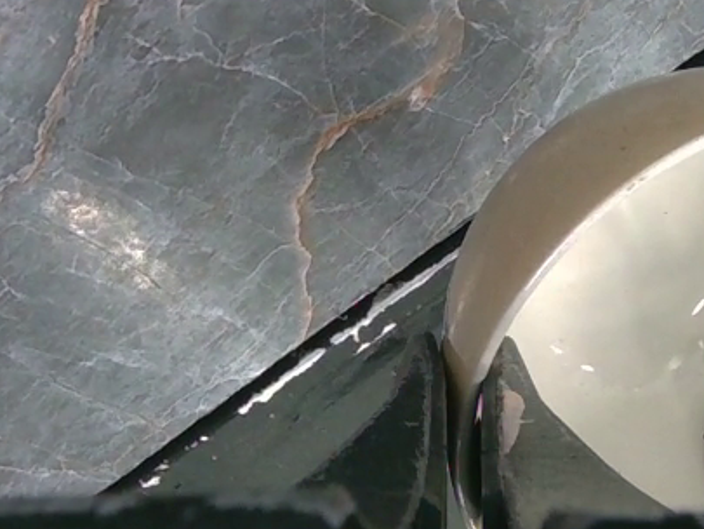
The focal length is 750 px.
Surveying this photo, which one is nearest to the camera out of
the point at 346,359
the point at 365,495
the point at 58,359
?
the point at 365,495

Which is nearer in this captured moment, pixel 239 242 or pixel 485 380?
pixel 485 380

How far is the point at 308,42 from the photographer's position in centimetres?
18.5

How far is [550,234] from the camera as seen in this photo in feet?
0.36

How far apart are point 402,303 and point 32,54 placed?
116mm

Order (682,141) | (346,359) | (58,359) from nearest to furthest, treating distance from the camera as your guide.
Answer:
(682,141) < (58,359) < (346,359)

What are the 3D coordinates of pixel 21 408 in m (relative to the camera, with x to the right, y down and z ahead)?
(-0.081, 0.036, 0.205)

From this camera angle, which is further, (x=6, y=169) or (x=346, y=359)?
(x=346, y=359)

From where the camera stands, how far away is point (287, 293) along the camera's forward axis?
0.706 feet

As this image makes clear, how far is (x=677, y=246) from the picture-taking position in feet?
0.55

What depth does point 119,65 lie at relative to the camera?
0.17m

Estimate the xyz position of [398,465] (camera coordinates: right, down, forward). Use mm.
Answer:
(5, 22, 84)

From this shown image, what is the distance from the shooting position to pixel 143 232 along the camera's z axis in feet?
0.64

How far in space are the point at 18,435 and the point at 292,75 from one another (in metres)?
0.12

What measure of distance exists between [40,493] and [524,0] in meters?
0.19

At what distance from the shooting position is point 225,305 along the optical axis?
210mm

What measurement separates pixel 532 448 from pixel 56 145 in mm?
134

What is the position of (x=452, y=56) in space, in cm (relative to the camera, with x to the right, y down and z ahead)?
(2.7, -5.6, 19.9)

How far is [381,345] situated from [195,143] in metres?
0.09

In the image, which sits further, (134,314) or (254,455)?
(254,455)

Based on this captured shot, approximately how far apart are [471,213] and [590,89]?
2.03 inches

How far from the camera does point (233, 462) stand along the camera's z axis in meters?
0.23

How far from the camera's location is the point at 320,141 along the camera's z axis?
19.8 cm
